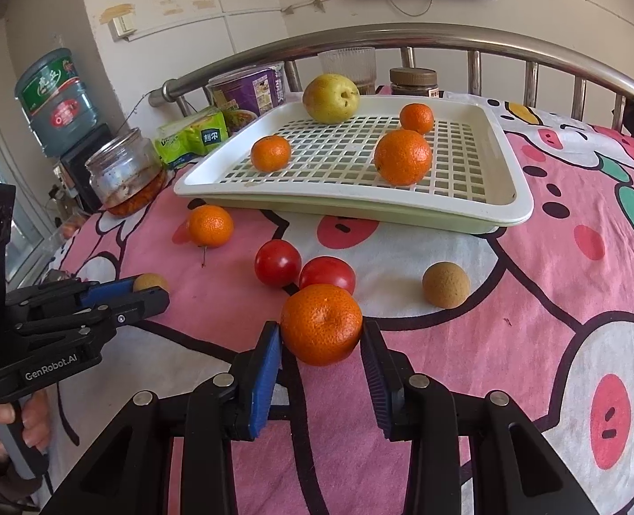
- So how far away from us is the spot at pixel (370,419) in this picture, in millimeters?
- Around 110 mm.
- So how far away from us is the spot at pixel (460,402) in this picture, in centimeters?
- 6.9 cm, roughly.
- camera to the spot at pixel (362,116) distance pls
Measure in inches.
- 13.3 in, roughly.
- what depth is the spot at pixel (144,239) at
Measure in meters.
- About 0.252 m from the camera.
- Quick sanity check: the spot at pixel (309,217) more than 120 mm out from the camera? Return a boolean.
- true
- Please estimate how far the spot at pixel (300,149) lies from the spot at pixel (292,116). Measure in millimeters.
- 131 mm or so.
